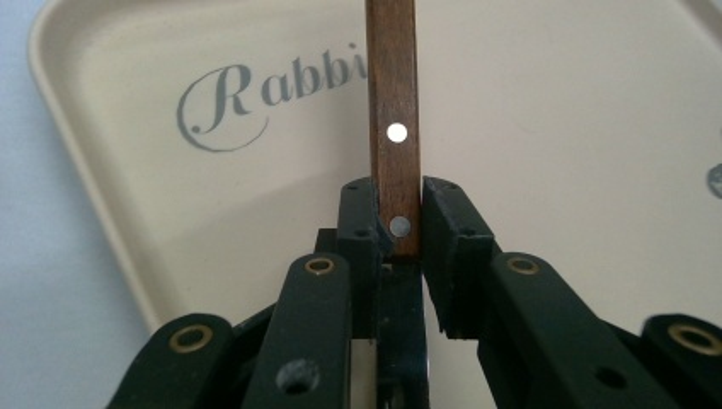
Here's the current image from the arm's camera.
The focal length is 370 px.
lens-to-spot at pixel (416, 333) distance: 9.3cm.
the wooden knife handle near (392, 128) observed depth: 10.1cm.
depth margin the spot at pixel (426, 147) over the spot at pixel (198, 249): 3.8cm.
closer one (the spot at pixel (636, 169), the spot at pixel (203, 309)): The spot at pixel (203, 309).
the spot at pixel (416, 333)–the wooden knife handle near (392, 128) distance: 5.4cm.
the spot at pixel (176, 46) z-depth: 12.8cm.
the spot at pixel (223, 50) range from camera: 13.3cm.
